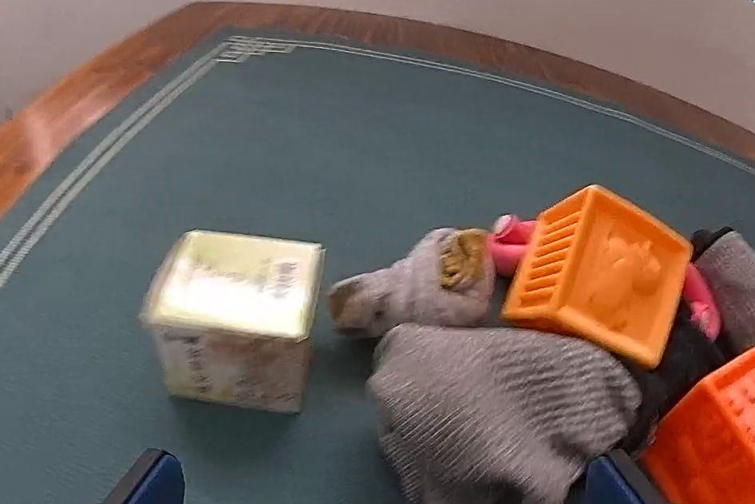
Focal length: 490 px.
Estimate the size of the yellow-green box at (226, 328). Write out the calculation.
Actual size: about 6.2 cm
Opposite edges: (216, 403), (240, 234)
Size in pixels = sqrt((240 - 216)^2 + (403 - 234)^2) = 171 px
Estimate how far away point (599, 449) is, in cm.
14.2
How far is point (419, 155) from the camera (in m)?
0.32
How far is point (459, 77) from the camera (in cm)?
45.6
